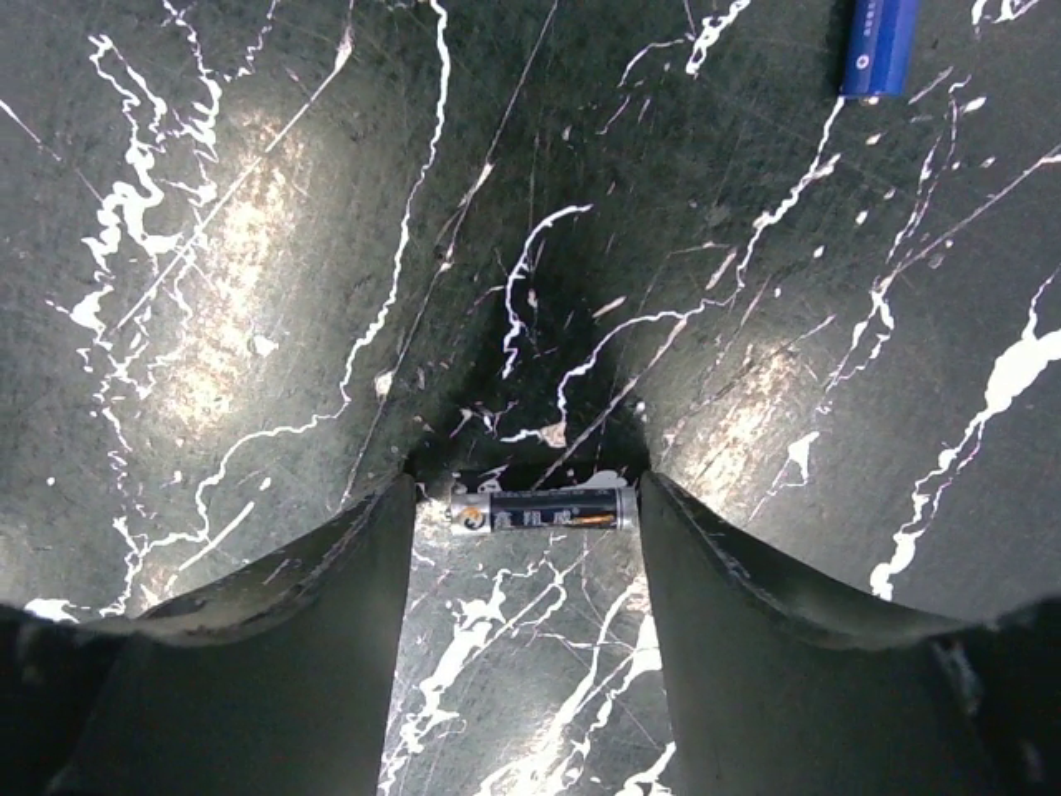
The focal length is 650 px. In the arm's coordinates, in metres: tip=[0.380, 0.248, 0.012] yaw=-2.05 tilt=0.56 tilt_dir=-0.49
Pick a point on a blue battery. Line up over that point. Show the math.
Blue battery: at (882, 33)
Spot straight below the gripper: (529, 485)
Offset right in the picture ≈ 0.063 m
Offset up in the picture ≈ 0.090 m
Picture right, in the arm's axes = (cos(yaw), sin(yaw)) = (cos(-2.05), sin(-2.05)) = (-0.461, -0.887)
Picture up, in the arm's axes = (-sin(yaw), cos(yaw)) = (0.887, -0.461)
Move = offset right × picture right + offset up × picture up = 0.063 × (-0.461, -0.887) + 0.090 × (0.887, -0.461) = (0.051, -0.097) m
New position = tip + move = (0.380, 0.248) + (0.051, -0.097) = (0.431, 0.151) m
Distance to move = √(0.051² + (-0.097)²) = 0.110 m
Lined up already (within 0.02 m)? 0.110 ≥ 0.02, so no
